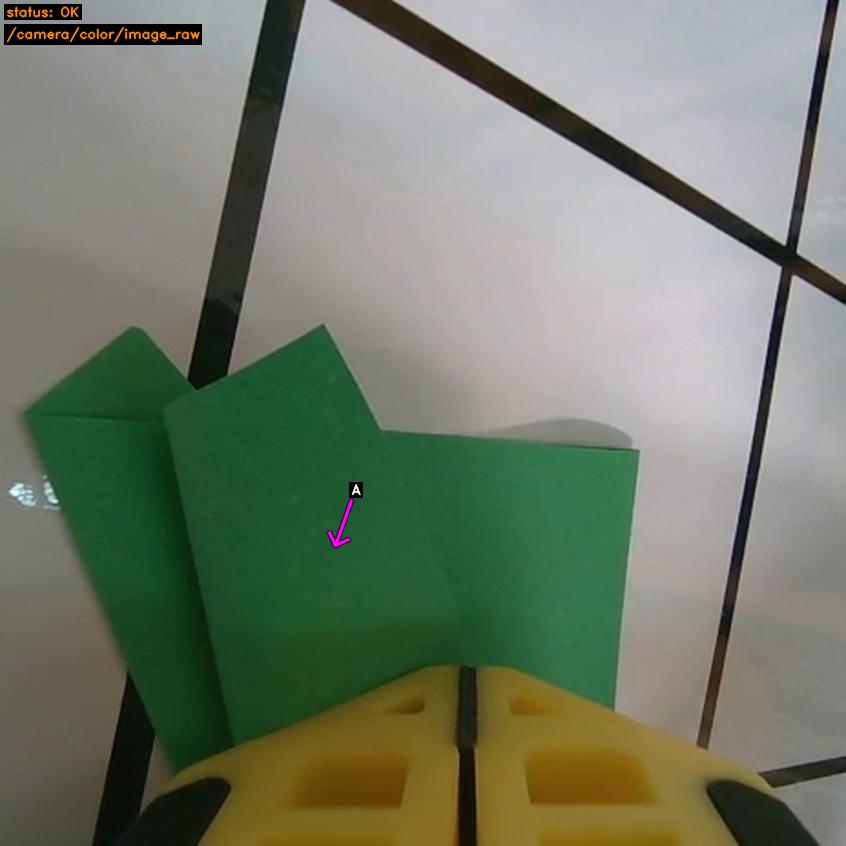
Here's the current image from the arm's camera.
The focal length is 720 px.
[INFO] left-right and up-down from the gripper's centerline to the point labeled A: Left 1.5 cm and up 2.6 cm
